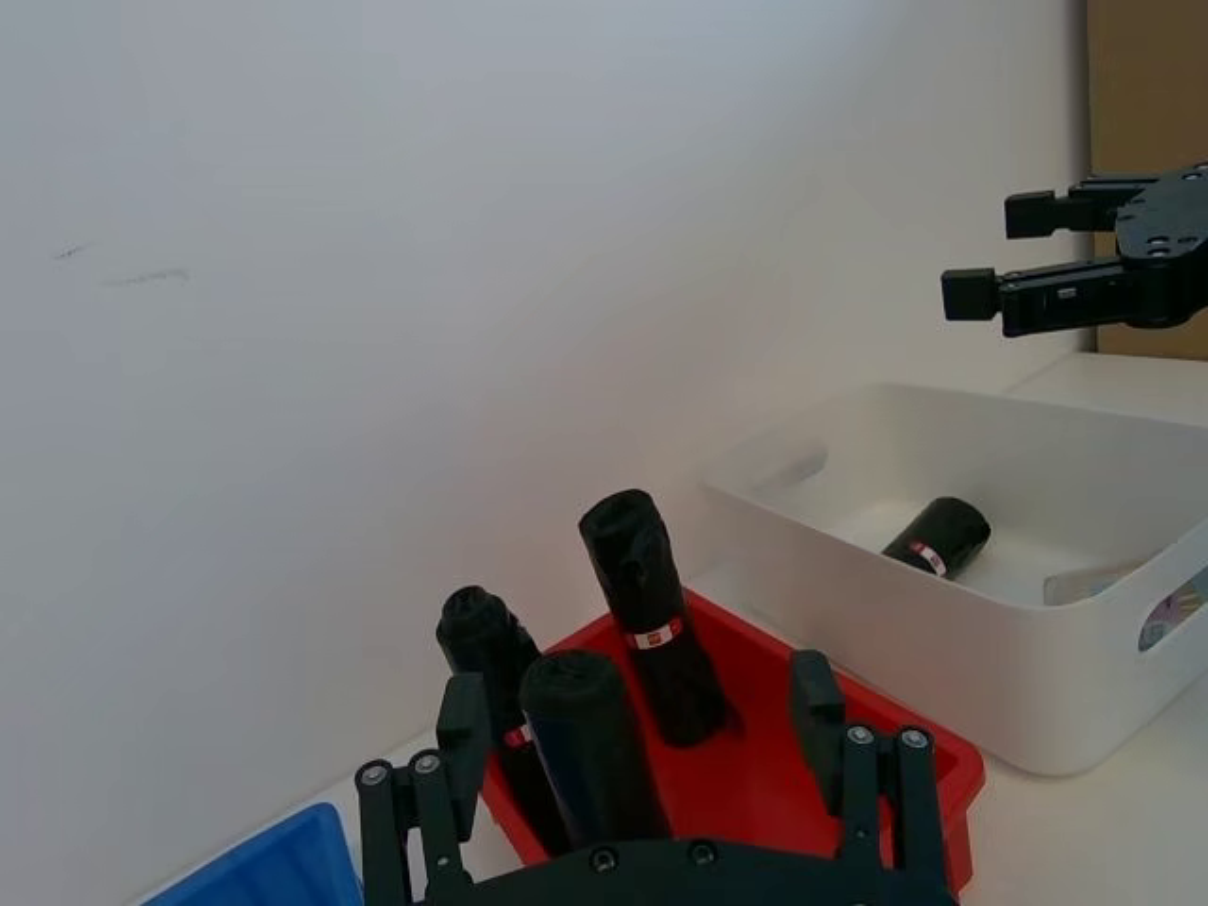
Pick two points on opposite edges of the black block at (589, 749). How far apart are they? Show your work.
True size ≈ 3.8 cm
Opposite edges: (544, 764), (640, 734)
Size in pixels = √((640 - 544)² + (764 - 734)²) = 101 px
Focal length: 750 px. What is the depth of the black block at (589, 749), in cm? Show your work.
Distance = focal length × true size / size in pixels = 750 × 3.8 / 101 = 28.2 cm
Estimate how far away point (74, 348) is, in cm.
39.8
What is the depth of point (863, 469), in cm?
62.1
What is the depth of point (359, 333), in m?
0.47
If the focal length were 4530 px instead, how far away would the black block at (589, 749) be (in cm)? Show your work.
Distance = focal length × true size / size in pixels = 4530 × 3.8 / 101 = 170.4 cm
